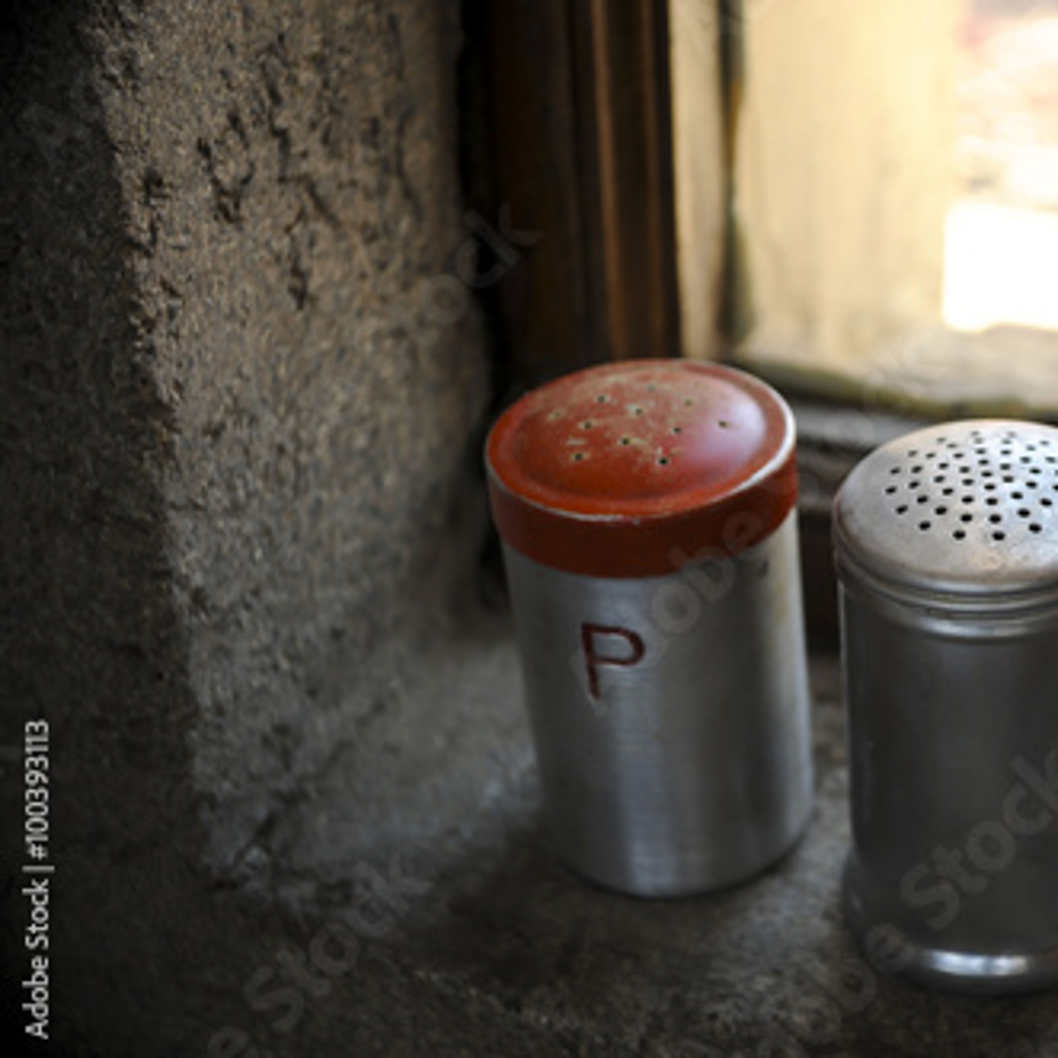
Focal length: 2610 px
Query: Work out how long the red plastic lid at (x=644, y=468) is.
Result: 6.4 centimetres
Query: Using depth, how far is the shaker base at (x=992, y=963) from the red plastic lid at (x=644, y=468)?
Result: 12.9 centimetres
